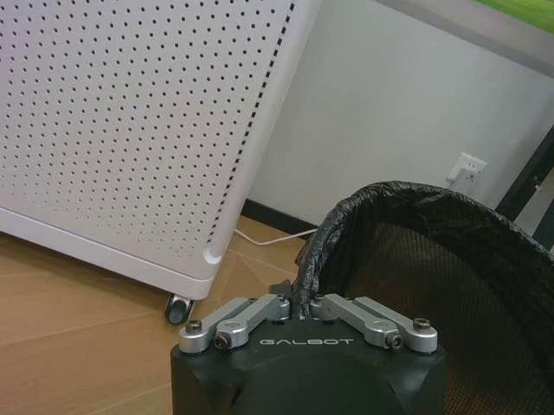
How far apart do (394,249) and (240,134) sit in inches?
10.96

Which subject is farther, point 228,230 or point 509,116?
point 509,116

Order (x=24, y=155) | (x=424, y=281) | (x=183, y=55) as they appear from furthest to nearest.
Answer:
(x=24, y=155) → (x=183, y=55) → (x=424, y=281)

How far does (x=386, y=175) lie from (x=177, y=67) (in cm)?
72.2

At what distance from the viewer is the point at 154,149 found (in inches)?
18.72

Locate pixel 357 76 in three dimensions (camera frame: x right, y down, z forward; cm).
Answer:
(21.2, -36.3, 90.9)

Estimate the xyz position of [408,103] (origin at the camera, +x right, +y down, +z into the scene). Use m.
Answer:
(0.352, -0.296, 0.923)

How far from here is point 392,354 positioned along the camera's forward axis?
4.74 inches

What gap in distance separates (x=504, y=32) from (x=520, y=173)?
1.174 feet

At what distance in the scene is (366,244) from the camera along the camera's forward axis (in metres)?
0.25

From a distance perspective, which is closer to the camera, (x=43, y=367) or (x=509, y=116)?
(x=43, y=367)

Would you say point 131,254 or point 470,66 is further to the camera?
point 470,66

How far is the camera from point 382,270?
0.873 ft

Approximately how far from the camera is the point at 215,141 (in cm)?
46.5

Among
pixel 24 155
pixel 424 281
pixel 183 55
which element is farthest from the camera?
pixel 24 155

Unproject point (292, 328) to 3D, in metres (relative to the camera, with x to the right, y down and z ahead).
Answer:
(0.006, 0.050, 0.144)

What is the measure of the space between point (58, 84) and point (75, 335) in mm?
351

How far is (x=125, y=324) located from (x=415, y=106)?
86.4 cm

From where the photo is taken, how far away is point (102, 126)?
0.47m

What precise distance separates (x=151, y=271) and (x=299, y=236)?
0.59 m

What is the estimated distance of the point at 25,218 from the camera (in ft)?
1.73

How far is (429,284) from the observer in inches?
10.66

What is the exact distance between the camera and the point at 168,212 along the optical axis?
0.51 meters
